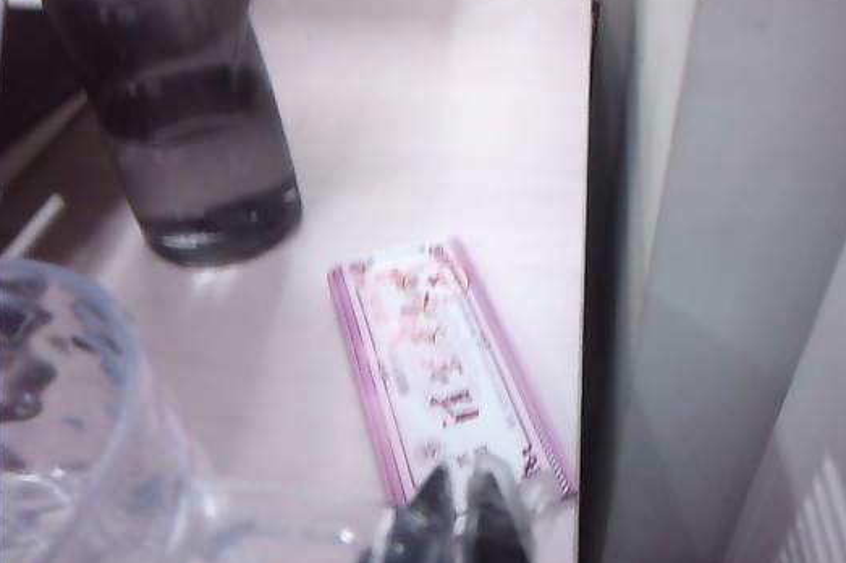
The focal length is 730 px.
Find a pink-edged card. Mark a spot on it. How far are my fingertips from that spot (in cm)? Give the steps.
Where the fingertips would meet: pixel (456, 492), depth ≈ 9.5 cm
Pink-edged card: pixel (447, 393), depth ≈ 27.3 cm
Forward = object depth − fingertip depth = 27.3 − 9.5 = 17.8 cm
Right of the fingertips ≈ -2.1 cm
Down from the fingertips ≈ 3.5 cm
Total distance = √(forward² + right² + down²) = √(17.8² + (-2.1)² + 3.5²) = 18.3 cm
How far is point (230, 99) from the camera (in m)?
0.298
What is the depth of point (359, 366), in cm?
28.1
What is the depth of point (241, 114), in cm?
30.4
